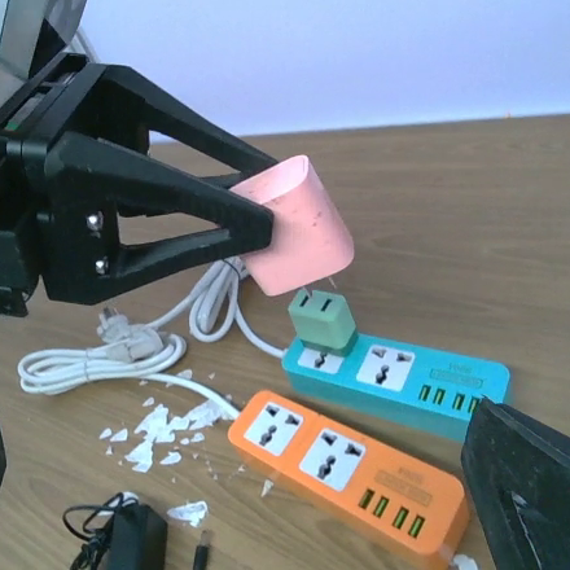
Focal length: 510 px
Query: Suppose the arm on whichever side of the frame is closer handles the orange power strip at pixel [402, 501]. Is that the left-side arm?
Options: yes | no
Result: no
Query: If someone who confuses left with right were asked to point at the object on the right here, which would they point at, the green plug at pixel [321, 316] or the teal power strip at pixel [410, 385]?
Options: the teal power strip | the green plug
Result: the green plug
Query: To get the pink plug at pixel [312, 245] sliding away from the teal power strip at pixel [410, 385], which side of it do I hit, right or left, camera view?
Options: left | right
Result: right
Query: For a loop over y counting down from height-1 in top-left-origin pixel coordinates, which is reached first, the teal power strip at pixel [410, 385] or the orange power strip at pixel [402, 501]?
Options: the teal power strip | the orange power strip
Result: the orange power strip
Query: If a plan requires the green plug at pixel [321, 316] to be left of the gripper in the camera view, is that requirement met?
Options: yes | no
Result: no
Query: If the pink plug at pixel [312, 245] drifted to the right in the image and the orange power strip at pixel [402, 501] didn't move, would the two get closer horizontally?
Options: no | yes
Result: yes
